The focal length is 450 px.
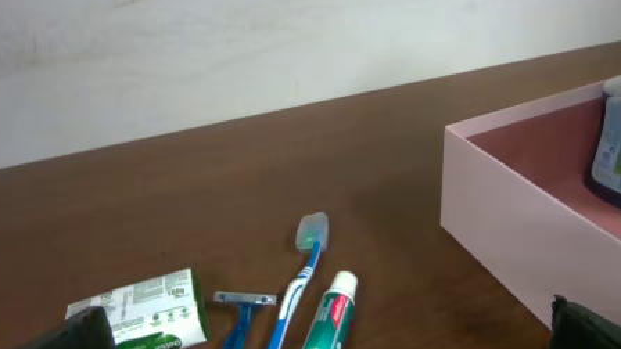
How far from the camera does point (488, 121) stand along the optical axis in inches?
13.30

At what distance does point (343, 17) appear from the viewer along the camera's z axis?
1.939ft

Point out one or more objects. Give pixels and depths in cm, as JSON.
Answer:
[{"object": "razor", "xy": [240, 301], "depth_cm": 31.7}, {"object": "toothpaste tube", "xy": [323, 337], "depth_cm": 27.4}, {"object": "soap packet", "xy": [142, 315], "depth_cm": 29.7}, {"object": "toothbrush", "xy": [308, 237], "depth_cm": 37.0}]

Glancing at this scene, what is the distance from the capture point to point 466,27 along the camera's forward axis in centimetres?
64.0

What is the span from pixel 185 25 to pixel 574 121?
1.438 feet

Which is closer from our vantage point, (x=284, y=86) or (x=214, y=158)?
(x=214, y=158)

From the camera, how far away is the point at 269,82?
2.004 feet

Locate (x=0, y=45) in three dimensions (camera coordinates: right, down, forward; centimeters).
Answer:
(-34.4, -14.4, 51.4)

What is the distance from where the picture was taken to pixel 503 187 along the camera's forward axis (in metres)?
0.282

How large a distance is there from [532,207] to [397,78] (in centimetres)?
42.4

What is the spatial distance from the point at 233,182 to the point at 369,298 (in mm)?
218

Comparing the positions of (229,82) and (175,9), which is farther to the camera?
(229,82)

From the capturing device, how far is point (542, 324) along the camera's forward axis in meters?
0.283

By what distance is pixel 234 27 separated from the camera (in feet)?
1.853

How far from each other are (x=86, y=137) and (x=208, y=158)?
176 mm

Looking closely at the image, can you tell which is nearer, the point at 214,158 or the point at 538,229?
the point at 538,229

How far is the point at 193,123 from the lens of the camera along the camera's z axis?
61.4 centimetres

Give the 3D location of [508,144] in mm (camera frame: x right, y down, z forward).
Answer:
(160, -24, 354)
